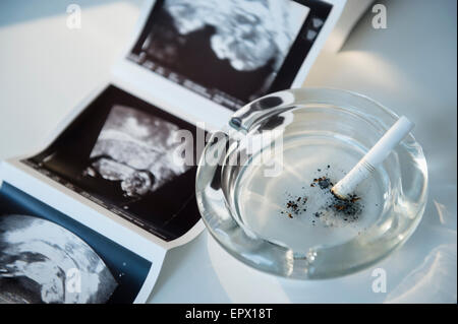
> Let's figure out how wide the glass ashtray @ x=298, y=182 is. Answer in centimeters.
10.3 cm
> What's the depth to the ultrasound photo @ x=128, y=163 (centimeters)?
35.5 cm
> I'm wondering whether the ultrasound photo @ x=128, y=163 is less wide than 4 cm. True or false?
False
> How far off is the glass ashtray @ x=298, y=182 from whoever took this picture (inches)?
13.2 in
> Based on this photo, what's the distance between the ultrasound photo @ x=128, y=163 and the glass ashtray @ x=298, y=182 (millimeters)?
83 mm
